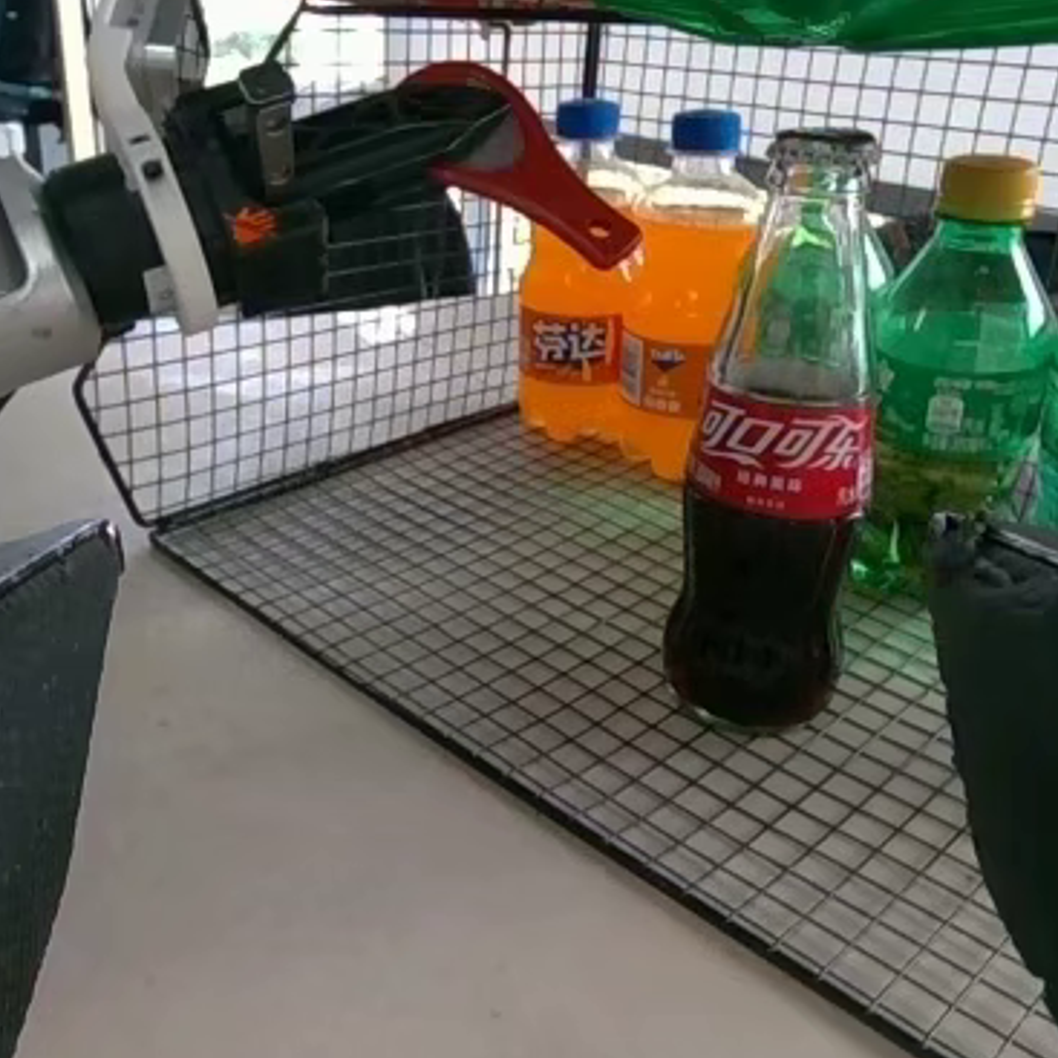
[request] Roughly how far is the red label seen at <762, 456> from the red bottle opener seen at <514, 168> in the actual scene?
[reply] approx. 11.6 centimetres
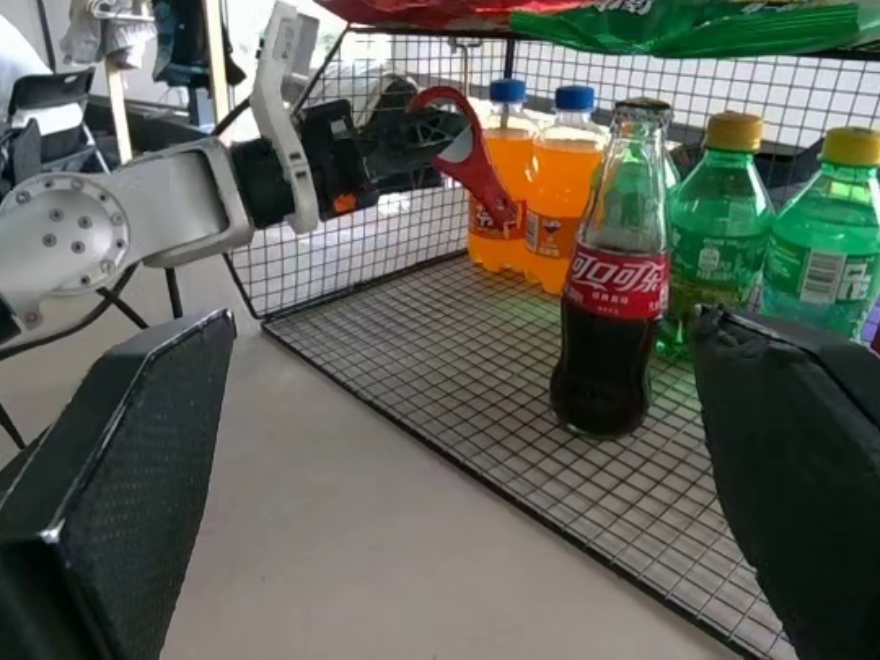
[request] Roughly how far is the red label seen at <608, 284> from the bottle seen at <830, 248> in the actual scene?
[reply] approx. 12.8 centimetres
